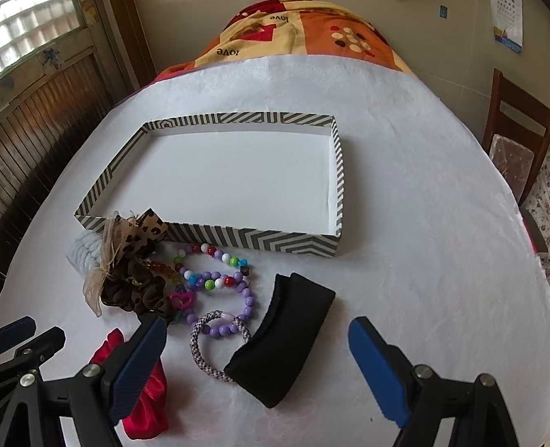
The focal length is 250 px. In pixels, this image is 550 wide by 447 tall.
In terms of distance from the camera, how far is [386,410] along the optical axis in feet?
0.20

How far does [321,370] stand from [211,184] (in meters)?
0.25

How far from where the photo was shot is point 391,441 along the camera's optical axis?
0.13 meters

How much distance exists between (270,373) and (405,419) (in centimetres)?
12.2

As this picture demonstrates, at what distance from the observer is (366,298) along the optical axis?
0.22 meters

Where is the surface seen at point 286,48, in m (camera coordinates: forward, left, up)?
(0.475, -0.035, 0.399)

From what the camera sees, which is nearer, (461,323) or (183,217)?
(461,323)

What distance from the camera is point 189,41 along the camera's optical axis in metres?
0.69

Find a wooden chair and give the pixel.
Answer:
(522, 132)

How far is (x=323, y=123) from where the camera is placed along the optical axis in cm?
36.2

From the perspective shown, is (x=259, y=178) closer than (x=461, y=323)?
No

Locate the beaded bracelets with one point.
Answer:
[221, 280]

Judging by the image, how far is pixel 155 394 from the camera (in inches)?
5.86

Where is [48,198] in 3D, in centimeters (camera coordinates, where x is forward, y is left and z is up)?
(34.8, 44.5, 6.4)

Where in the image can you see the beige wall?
(424, 41)

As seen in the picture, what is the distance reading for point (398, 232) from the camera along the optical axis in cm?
26.3

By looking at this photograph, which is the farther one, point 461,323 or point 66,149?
point 66,149

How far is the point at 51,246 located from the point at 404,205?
507 mm

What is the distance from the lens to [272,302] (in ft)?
0.64

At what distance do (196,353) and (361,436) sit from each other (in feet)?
0.52

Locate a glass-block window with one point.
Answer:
(7, 33)
